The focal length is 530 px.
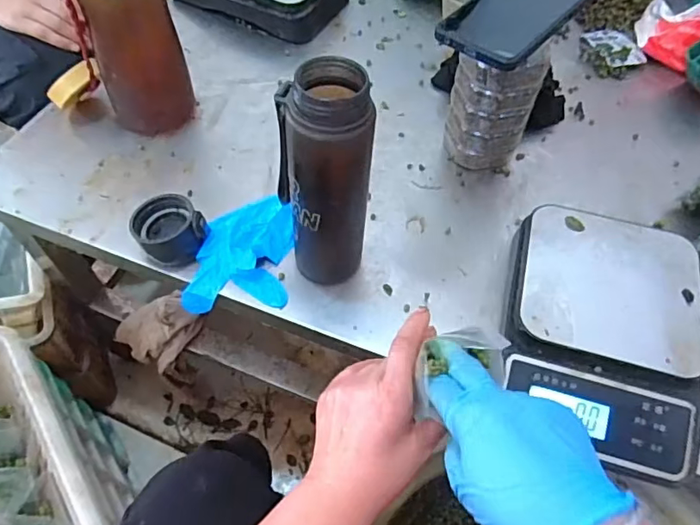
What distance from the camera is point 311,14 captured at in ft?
2.278

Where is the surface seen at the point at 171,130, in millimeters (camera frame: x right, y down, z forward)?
(-205, -152, 603)

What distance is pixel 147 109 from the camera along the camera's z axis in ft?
1.892

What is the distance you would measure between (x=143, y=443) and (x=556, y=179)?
29.76 inches

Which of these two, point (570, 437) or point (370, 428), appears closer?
point (570, 437)

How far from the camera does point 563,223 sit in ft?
1.561

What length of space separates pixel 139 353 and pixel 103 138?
11.24 inches

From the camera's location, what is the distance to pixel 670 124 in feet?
2.126

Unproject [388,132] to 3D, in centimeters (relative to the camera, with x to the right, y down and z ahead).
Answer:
(4.5, -15.2, 61.2)

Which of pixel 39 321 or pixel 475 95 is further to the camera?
pixel 39 321

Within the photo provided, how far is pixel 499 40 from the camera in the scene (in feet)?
1.419

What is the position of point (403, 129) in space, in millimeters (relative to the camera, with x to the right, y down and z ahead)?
(62, -155, 614)

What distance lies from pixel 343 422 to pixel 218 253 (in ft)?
0.706

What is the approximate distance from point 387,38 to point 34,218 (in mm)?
494

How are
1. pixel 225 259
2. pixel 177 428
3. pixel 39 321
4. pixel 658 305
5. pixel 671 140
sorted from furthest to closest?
1. pixel 177 428
2. pixel 39 321
3. pixel 671 140
4. pixel 225 259
5. pixel 658 305

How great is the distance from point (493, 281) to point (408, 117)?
23.7cm

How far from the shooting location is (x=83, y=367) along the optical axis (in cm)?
76.3

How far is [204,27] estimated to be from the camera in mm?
722

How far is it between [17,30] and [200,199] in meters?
0.372

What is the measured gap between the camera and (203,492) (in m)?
0.357

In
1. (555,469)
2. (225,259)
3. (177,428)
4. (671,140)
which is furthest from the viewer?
(177,428)

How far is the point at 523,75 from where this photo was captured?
1.603 ft

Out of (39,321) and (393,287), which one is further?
(39,321)
